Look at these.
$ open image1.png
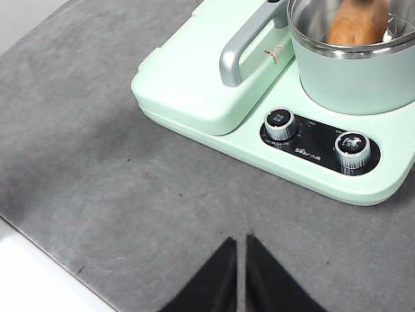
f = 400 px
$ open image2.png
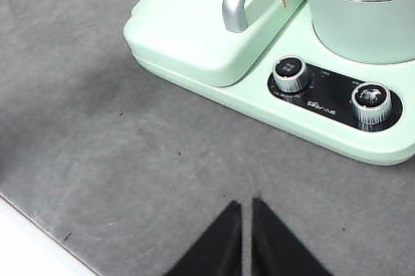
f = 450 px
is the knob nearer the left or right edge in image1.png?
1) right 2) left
1
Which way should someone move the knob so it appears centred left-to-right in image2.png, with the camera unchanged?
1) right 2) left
2
